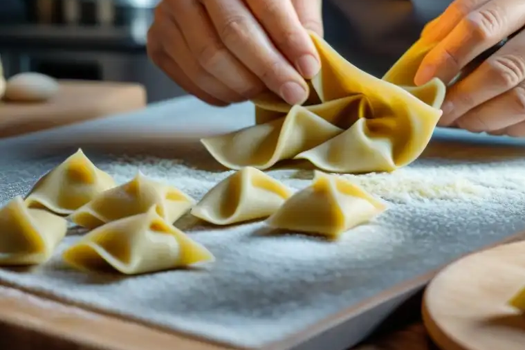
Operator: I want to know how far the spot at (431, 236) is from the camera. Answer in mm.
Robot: I'd say 561 mm.
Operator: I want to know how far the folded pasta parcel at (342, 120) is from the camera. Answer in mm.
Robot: I'd say 703 mm.
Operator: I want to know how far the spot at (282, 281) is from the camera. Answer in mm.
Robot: I'd say 513 mm.
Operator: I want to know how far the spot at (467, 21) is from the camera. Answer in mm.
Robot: I'd say 659 mm.
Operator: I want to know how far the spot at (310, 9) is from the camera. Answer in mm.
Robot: I'd say 715 mm.
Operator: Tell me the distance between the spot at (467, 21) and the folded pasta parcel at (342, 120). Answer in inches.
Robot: About 3.5 in.
